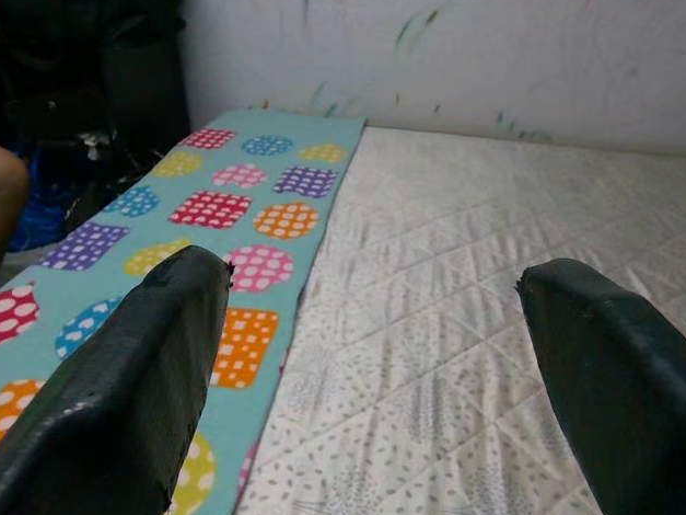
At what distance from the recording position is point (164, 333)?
0.07m

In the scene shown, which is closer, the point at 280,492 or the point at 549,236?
the point at 280,492

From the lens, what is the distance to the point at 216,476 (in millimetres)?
462

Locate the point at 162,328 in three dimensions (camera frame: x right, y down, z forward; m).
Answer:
(-0.027, 0.011, 0.067)

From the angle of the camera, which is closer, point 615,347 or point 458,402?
point 615,347

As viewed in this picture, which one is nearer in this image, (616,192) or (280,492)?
(280,492)

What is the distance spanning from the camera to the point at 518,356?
614 millimetres

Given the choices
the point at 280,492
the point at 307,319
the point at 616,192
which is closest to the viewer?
the point at 280,492

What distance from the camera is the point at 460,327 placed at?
2.159 feet

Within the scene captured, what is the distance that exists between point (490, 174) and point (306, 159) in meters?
0.46

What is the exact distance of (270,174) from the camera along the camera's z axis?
1.04 m

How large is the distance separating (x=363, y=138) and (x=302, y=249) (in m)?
0.58

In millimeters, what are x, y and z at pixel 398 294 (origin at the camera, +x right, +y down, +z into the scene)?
(89, 59, 717)

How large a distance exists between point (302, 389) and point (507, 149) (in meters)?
0.97

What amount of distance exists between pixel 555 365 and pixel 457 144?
1.25 m

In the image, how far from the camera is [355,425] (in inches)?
20.49

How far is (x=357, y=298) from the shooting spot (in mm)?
707

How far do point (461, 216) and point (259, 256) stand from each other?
0.42 m

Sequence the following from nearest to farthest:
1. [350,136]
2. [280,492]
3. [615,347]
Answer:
[615,347] → [280,492] → [350,136]

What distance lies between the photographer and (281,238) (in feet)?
2.73

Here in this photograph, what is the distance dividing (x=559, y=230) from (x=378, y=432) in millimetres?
604

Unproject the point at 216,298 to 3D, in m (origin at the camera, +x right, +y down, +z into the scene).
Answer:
(-0.026, 0.008, 0.090)

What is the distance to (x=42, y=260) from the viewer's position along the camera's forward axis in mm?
750
